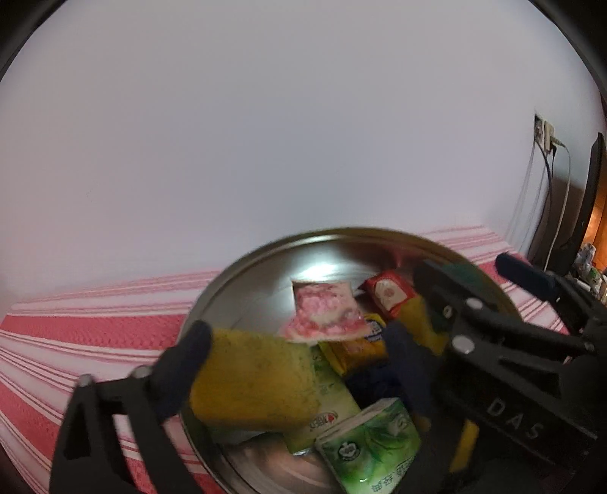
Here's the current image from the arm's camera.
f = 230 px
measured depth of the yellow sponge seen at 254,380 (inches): 4.2
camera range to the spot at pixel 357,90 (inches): 8.8
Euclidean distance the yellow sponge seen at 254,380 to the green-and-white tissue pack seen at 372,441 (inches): 2.8
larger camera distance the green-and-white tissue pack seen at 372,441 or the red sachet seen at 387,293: red sachet
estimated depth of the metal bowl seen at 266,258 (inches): 8.7
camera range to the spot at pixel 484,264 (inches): 10.9
